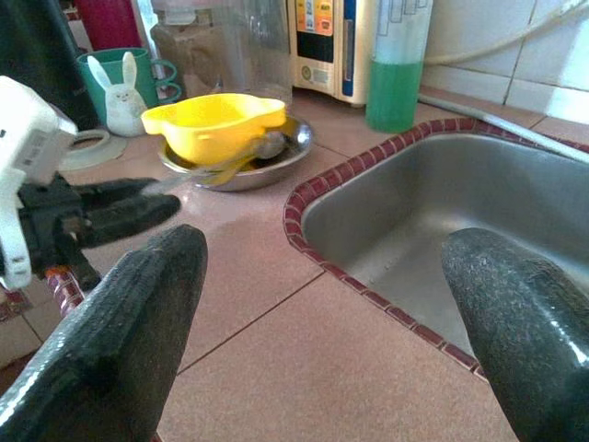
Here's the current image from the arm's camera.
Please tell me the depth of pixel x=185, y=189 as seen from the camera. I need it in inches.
14.3 in.
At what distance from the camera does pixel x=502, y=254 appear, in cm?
7.9 cm.
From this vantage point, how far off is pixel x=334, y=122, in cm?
47.7 cm.
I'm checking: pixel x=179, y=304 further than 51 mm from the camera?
Yes.
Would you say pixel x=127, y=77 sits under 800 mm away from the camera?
Yes.
